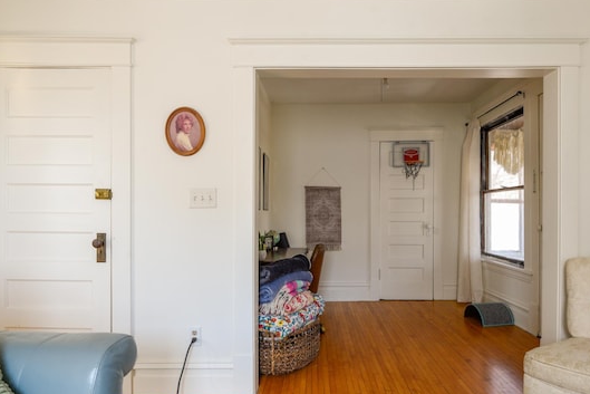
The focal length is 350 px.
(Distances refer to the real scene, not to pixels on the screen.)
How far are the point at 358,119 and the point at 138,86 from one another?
2.84m

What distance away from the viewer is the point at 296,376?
249 centimetres

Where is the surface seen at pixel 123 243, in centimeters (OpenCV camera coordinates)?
(-107, 29, 224)

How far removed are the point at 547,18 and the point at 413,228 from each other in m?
2.75

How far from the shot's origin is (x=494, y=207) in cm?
397

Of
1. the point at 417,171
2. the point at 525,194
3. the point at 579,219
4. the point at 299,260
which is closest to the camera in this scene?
the point at 579,219

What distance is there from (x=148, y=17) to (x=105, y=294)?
1.76 meters

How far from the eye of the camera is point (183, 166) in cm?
226

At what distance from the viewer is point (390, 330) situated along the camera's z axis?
11.0 ft

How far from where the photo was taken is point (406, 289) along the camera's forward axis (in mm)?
4386

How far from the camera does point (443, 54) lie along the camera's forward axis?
2.15 meters

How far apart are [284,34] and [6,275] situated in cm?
231

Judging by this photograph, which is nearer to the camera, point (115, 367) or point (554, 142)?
point (115, 367)

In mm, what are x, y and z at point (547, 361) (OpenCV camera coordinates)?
(1215, 789, 1631)

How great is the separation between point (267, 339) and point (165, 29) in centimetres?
217

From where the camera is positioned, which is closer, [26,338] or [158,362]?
[26,338]

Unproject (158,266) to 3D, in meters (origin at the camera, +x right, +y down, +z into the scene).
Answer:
(-0.86, 0.44, 2.26)

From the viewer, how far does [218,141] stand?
2.25m

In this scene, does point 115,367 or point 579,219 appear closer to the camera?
point 115,367

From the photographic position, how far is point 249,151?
2226 millimetres

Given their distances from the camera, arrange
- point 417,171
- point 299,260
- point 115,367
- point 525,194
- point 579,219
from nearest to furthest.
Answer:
point 115,367, point 579,219, point 299,260, point 525,194, point 417,171

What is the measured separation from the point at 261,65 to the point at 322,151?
2325 mm

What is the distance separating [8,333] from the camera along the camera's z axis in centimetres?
141
